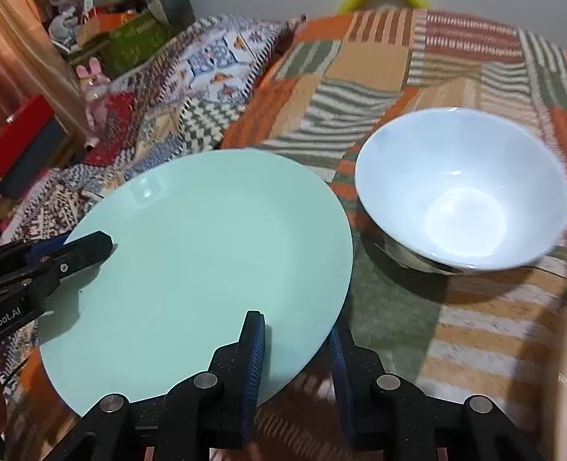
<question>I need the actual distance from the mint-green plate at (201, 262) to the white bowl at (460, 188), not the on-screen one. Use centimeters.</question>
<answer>About 19.4 centimeters, straight-line.</answer>
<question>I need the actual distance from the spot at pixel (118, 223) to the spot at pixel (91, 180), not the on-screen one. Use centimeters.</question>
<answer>About 40.9 centimeters, straight-line.</answer>
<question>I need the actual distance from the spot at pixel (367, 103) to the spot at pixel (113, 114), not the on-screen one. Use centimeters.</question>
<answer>About 62.2 centimeters, straight-line.</answer>
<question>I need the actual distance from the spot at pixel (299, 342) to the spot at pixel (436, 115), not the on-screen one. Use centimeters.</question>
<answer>About 19.7 centimeters, straight-line.</answer>
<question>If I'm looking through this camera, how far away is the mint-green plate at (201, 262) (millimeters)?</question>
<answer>It's 179 millimeters away.</answer>
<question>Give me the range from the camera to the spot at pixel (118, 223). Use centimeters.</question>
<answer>Looks like 20.2 centimeters.</answer>
